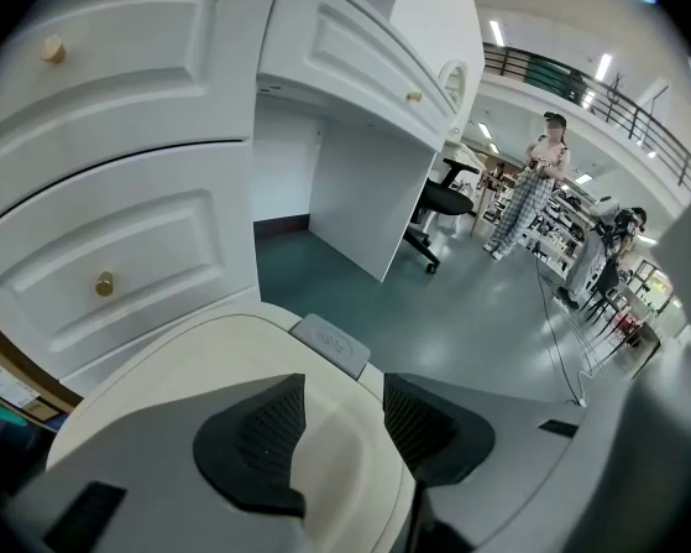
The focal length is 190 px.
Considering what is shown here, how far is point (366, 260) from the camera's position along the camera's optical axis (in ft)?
3.053

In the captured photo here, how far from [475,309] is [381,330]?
60.7 centimetres

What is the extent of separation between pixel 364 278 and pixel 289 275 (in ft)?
1.165

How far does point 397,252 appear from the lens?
3.841 ft

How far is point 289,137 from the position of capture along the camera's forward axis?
2.476 feet

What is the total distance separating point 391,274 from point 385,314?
0.973 ft

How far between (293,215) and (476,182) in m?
1.829

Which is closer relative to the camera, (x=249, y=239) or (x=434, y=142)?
(x=249, y=239)

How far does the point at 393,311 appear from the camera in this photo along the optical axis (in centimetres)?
78.4

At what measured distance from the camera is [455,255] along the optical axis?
136.1 cm

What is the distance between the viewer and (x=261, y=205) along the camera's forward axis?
89.5 centimetres

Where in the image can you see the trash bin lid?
[173,372]

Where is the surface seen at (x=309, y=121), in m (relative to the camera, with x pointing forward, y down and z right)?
(0.755, -0.759, -0.176)

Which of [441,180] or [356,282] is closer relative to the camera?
[356,282]

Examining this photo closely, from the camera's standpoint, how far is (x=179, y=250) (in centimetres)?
19.2

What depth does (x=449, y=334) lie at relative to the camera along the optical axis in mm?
734

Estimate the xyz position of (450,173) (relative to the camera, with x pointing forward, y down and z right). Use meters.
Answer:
(1.030, -0.670, 0.680)

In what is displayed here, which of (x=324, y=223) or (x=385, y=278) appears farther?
(x=324, y=223)
